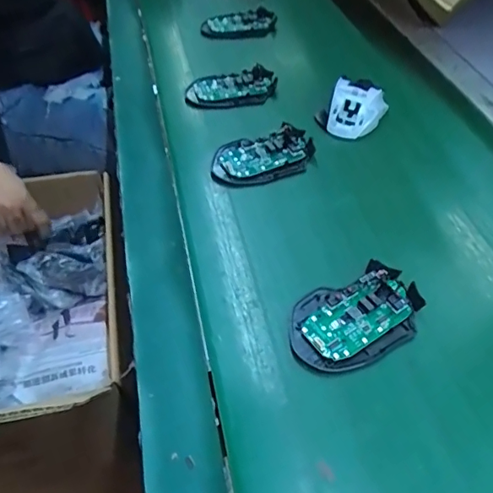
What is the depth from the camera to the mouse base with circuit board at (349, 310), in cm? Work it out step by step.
Edges: (292, 353), (416, 287)
Physical span parallel to the image plane ≈ 11.2 cm
Apparent span = √((416 − 292)² + (353 − 287)²) = 140 px
Focal length ≈ 480 px
Distance = focal length × physical span ÷ apparent span = 480 × 11.2 ÷ 140 = 38.4 cm
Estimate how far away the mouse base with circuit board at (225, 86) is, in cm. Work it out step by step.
Edges: (185, 102), (277, 79)
Physical span parallel to the image plane ≈ 12.1 cm
Apparent span = √((277 − 185)² + (102 − 79)²) = 95 px
Distance = focal length × physical span ÷ apparent span = 480 × 12.1 ÷ 95 = 61.1 cm
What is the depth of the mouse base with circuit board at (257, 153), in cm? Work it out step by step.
Edges: (211, 174), (313, 140)
Physical span parallel to the image plane ≈ 11.6 cm
Apparent span = √((313 − 211)² + (174 − 140)²) = 108 px
Distance = focal length × physical span ÷ apparent span = 480 × 11.6 ÷ 108 = 51.6 cm
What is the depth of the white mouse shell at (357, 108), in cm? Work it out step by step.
Edges: (357, 81), (344, 139)
Physical span parallel to the image plane ≈ 7.0 cm
Apparent span = √((357 − 344)² + (139 − 81)²) = 59 px
Distance = focal length × physical span ÷ apparent span = 480 × 7.0 ÷ 59 = 56.9 cm
